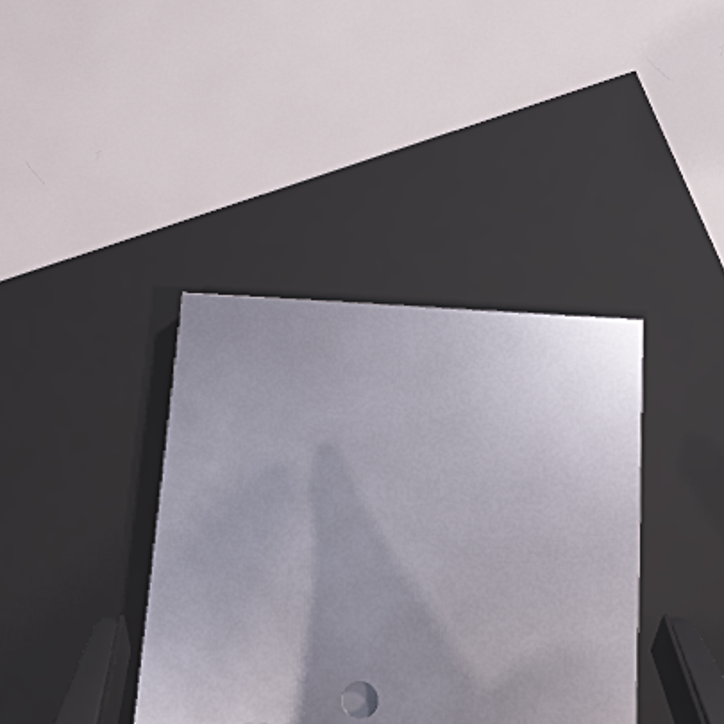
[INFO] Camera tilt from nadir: 16 degrees
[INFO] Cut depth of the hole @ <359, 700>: 0.3 cm
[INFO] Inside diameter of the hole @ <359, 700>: 0.8 cm
